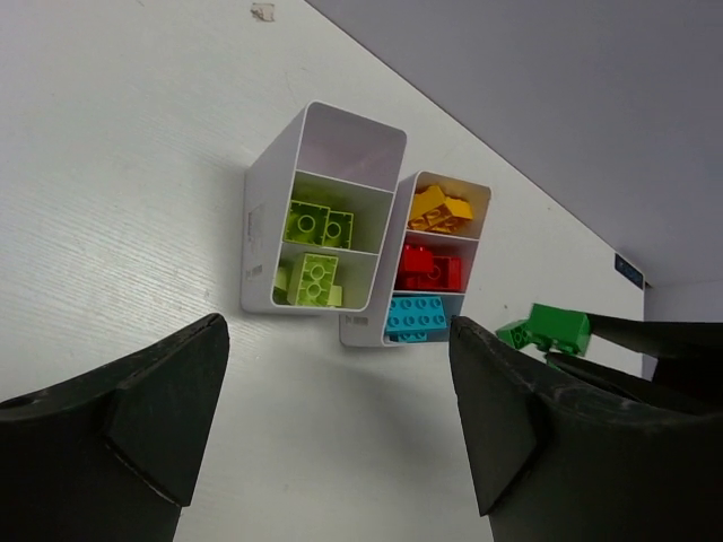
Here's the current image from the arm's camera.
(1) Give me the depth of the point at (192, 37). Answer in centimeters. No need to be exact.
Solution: Maybe 42cm.
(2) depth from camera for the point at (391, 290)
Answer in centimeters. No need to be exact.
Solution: The camera is 39cm from the point at (391, 290).
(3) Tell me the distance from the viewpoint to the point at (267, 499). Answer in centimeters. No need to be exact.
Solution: The camera is 39cm from the point at (267, 499).
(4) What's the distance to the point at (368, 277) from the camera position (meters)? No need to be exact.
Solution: 0.40m.
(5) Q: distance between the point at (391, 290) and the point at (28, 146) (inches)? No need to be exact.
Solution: About 12in, straight-line.
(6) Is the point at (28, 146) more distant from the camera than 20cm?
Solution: yes
